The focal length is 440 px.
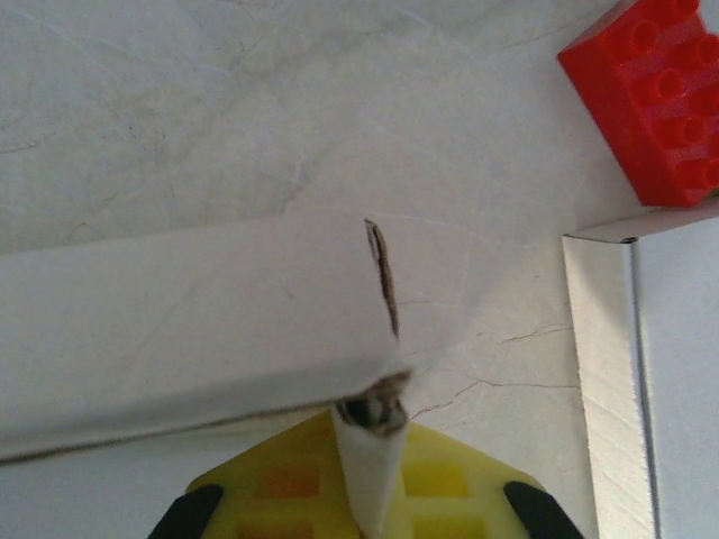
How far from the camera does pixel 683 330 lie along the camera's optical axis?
0.433ft

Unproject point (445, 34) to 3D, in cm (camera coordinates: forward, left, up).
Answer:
(13.5, -2.8, 7.3)

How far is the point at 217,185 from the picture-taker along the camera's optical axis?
0.422 ft

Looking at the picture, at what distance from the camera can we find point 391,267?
0.471 feet

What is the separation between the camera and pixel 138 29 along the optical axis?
0.118m

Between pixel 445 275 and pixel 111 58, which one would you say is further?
pixel 445 275

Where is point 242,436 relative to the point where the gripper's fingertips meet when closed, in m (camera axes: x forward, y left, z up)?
(0.056, 0.040, -0.021)

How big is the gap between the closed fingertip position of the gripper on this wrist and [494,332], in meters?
0.080

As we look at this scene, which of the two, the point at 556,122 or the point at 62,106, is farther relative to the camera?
the point at 556,122

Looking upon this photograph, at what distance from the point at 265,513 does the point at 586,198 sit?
0.478ft

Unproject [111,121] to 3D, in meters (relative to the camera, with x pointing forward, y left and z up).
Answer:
(0.120, 0.067, 0.041)

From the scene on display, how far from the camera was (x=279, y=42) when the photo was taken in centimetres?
12.6

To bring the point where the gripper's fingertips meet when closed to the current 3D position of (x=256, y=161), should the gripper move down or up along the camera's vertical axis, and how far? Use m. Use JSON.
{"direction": "up", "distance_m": 0.067}

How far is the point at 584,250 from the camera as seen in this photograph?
14.1 cm

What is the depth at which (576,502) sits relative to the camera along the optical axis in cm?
17.5

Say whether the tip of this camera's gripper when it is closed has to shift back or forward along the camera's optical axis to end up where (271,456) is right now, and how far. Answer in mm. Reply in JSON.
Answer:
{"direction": "back", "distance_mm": 20}

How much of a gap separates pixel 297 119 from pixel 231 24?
31mm

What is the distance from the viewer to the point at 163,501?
149 millimetres

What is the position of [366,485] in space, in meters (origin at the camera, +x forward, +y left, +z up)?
(0.062, -0.002, -0.030)

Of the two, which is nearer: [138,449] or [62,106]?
[62,106]

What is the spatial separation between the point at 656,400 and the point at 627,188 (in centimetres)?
7.3

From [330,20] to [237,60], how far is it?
3.0cm

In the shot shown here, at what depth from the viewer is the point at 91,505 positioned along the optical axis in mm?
145

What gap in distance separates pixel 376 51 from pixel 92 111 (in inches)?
3.23

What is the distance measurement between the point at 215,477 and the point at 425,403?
0.330 ft
